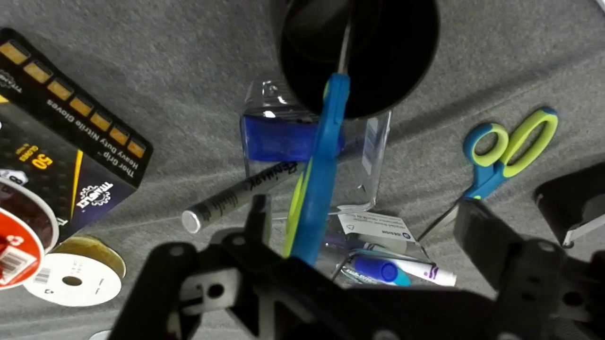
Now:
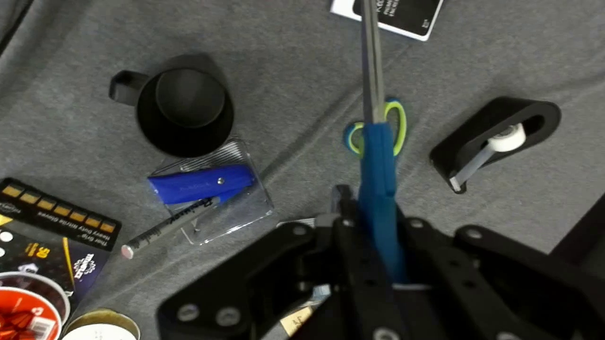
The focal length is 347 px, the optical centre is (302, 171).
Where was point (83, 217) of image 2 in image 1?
[107, 125]
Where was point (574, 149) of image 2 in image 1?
out of view
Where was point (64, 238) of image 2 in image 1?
[79, 151]
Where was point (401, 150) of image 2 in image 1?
[518, 173]
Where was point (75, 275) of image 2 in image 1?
[79, 202]
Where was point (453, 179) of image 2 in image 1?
[569, 232]
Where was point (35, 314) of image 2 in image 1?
[10, 243]
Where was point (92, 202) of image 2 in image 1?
[124, 106]
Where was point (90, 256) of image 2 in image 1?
[108, 185]
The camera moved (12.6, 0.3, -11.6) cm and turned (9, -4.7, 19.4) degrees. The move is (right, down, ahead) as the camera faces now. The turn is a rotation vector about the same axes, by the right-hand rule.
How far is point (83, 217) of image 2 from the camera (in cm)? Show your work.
Same point in image 1: (107, 125)
Lens distortion: small
With the camera's turn undone = (107, 125) rotated by (-9, 4.7, -19.4) degrees = (146, 240)
Disparity in x = 146 - 83 = 63 px
Pixels from centre = 146 - 302 = -156 px
Depth = (focal length × move right - pixels from centre × move ahead) / disparity = (347 × 12.6 - (-156) × (-11.6)) / 63 = (4372.2 - 1809.6) / 63 = 2562.6 / 63 = 40.7 cm
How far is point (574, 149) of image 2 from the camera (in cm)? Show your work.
Same point in image 1: out of view, so can't triangulate
Depth ≈ 55.9 cm
